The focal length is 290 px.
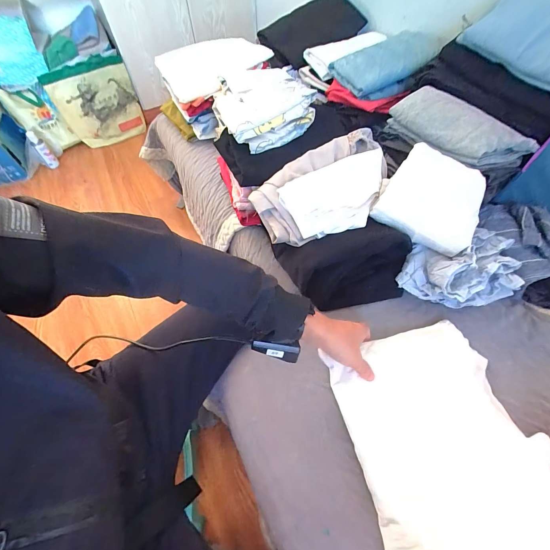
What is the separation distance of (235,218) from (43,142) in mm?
1411

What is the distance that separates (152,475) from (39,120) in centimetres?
186.9

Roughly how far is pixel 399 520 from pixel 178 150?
982 mm

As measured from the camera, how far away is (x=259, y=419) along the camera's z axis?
1.518ft

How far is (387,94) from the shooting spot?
0.73 meters

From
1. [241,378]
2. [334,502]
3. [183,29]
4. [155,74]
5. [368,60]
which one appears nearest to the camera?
[334,502]

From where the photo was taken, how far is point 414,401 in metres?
0.46

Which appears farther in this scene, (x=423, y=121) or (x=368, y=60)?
(x=368, y=60)

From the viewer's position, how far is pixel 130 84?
4.925 feet

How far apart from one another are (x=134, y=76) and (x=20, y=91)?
562mm

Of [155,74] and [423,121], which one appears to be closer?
[423,121]

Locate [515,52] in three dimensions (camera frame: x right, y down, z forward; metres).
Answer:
(0.441, -0.410, 0.521)

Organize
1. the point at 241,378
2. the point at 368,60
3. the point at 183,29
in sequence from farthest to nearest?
1. the point at 183,29
2. the point at 368,60
3. the point at 241,378

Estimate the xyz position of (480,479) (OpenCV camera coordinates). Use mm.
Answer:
(273, 271, 409)

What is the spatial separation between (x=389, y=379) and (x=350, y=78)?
0.74 metres

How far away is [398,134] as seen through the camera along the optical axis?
2.047 ft

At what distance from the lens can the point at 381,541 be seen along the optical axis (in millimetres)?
389

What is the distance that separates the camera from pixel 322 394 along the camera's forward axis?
467mm

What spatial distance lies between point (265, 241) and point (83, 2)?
5.874 feet

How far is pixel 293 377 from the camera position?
0.49m

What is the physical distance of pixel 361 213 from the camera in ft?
1.73

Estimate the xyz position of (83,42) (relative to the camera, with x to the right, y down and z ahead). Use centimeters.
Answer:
(-106.7, -129.7, 149.4)

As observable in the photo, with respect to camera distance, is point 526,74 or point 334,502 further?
point 526,74
